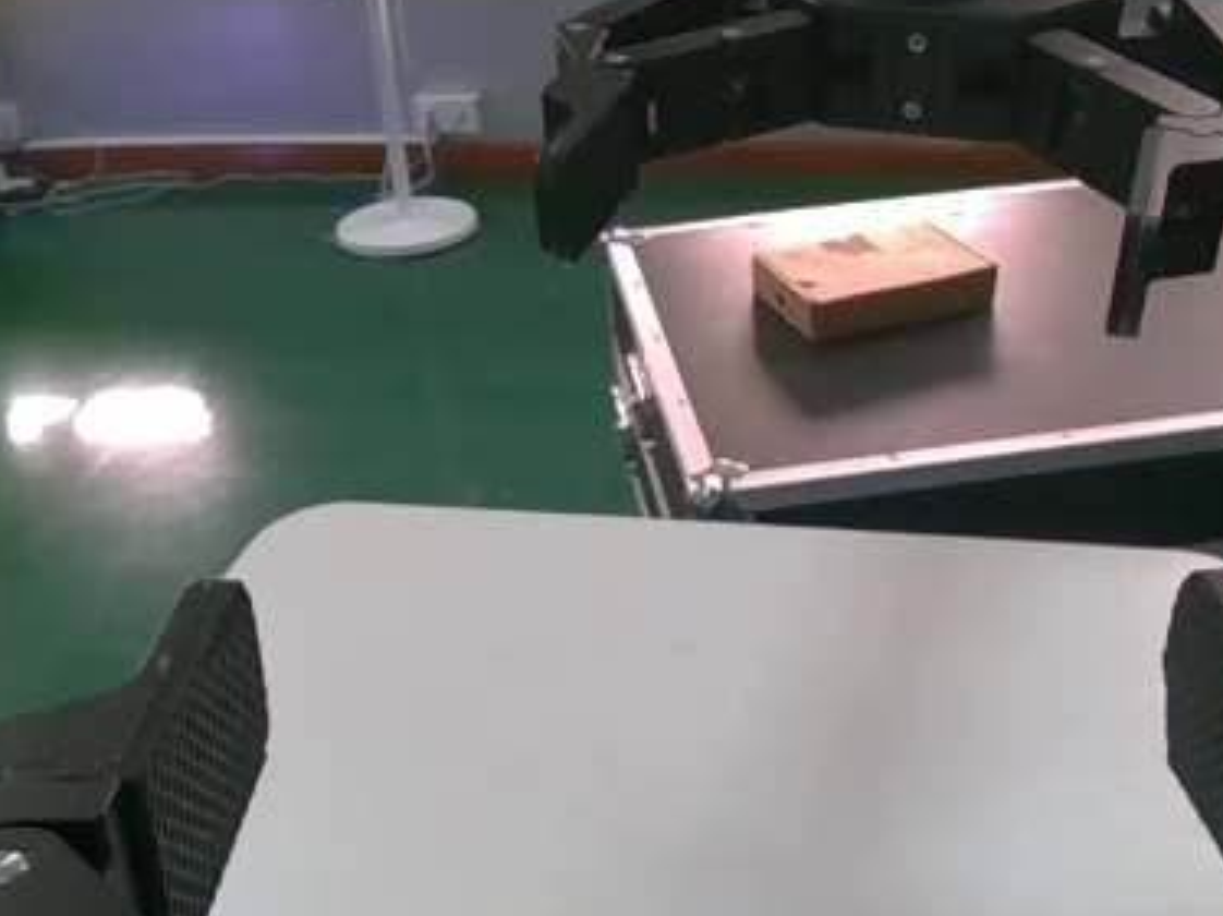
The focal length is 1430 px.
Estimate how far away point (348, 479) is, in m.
2.52
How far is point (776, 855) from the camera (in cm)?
60.9
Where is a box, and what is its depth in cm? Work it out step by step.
Location: (874, 282)
Edges: (761, 300), (994, 263)
Span in the image = √((994 - 761)² + (300 - 263)²) = 236 px
True span ≈ 25.7 cm
Depth = focal length · true span / span in the image = 1430 · 25.7 / 236 = 155.7 cm
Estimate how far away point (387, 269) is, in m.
3.33
